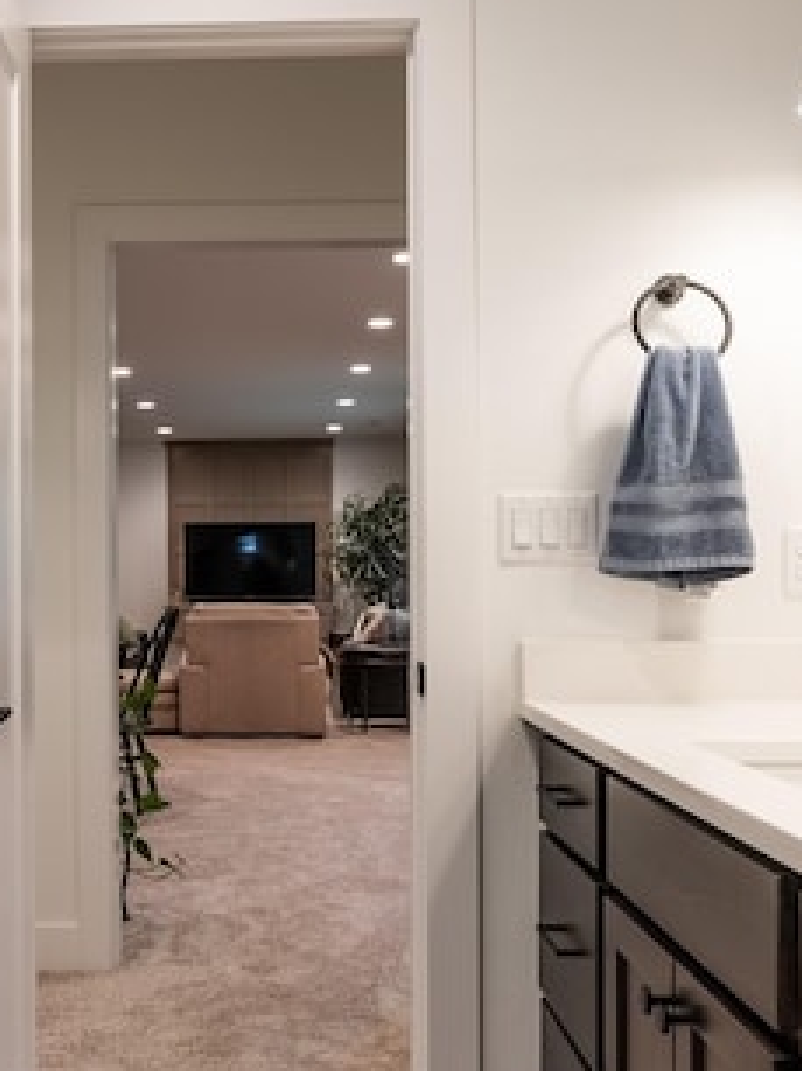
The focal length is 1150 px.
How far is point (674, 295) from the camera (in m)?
2.006
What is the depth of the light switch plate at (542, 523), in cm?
202.0
